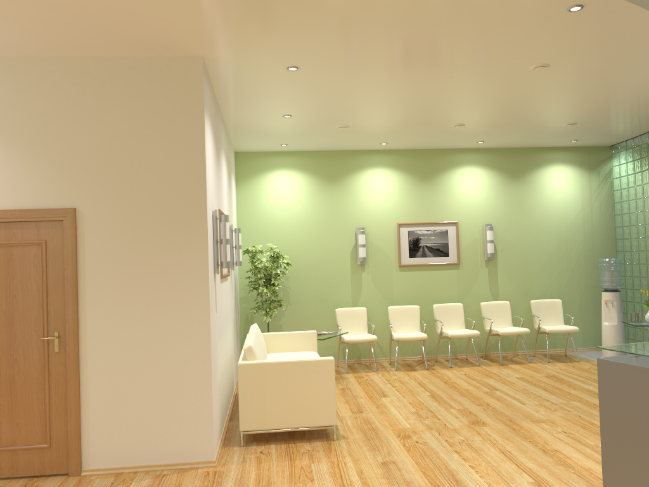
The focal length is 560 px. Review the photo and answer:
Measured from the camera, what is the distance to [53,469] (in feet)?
14.6

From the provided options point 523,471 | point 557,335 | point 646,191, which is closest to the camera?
point 523,471

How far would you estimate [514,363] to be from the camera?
328 inches

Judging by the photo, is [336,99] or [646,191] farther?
[646,191]

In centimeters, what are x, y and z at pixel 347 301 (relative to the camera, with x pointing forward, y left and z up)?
(881, -36, -91)

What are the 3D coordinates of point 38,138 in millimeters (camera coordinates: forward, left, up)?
(4497, 2284, 839)

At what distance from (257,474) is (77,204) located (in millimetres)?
2562

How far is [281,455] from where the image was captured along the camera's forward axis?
4.74m

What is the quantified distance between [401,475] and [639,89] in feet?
15.6

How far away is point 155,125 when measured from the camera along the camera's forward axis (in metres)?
4.59

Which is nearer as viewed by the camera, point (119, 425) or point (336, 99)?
point (119, 425)

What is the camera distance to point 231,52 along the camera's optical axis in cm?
459

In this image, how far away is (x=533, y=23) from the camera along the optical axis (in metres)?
4.20

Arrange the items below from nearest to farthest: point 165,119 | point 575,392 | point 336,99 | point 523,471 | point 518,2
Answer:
point 518,2 < point 523,471 < point 165,119 < point 336,99 < point 575,392

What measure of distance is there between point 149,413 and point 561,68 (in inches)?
188

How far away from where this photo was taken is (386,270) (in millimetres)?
8888

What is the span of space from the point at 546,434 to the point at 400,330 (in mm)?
3665

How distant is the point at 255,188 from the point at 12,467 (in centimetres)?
523

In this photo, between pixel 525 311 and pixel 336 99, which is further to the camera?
pixel 525 311

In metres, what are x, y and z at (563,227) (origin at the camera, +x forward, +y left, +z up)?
(9.19, -3.90, 0.26)

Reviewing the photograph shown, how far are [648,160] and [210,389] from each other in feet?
23.7

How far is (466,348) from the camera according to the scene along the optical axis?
29.4ft

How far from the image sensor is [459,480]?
410 cm
